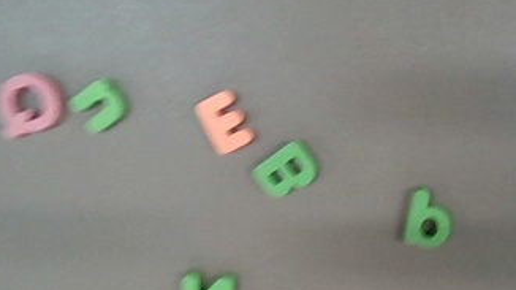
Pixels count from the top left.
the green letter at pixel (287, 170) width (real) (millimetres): 23
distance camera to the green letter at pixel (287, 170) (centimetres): 34.7
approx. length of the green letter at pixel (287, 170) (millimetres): 33
